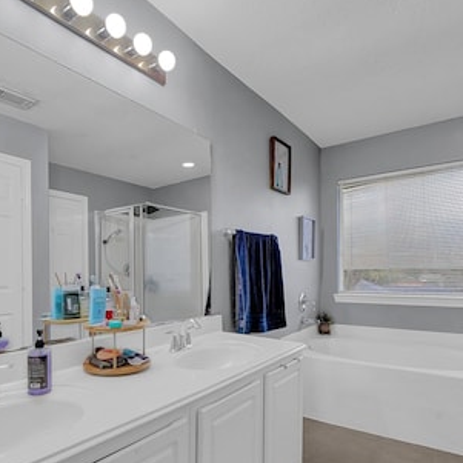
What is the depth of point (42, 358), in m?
1.070
